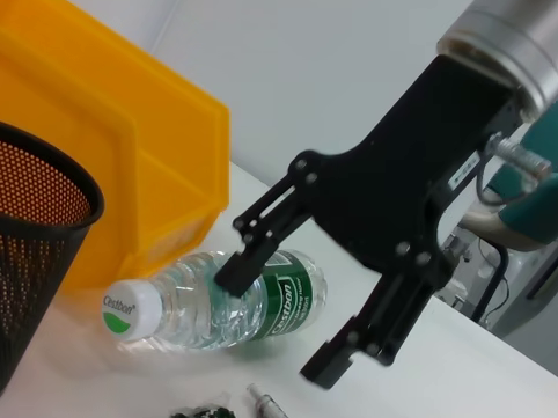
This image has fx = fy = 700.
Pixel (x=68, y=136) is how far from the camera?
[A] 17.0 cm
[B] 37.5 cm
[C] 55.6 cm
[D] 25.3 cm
B
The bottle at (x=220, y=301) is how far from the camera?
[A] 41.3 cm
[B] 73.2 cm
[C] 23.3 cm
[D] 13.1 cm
A
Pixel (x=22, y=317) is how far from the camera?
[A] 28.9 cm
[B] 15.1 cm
A
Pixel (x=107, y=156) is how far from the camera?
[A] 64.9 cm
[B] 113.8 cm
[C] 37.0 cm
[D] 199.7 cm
C
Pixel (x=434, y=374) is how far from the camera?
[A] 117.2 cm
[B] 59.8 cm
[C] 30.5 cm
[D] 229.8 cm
B
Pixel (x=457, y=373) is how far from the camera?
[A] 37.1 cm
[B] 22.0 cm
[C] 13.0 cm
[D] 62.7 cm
D
